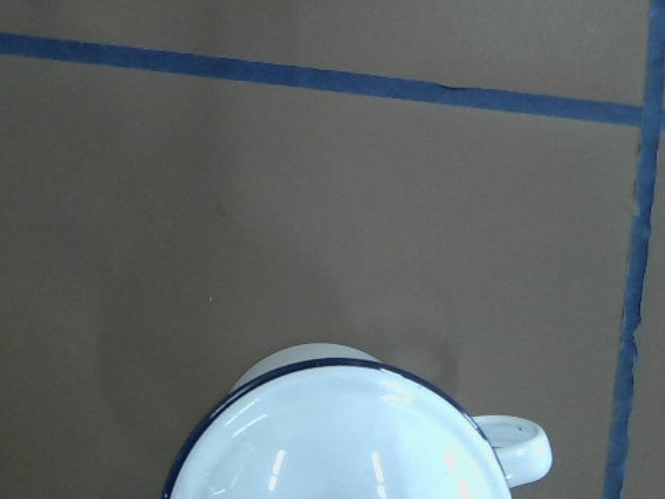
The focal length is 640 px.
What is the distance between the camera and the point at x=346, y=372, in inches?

Roughly 7.6 inches

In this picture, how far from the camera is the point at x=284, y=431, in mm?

Roughly 188 millimeters

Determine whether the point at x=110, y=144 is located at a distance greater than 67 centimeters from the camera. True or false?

False

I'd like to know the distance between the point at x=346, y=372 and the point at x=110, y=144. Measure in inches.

Roughly 6.6 inches

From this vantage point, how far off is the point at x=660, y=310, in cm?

Roughly 30.7 centimeters

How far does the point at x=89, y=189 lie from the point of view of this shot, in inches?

Roughly 11.4 inches

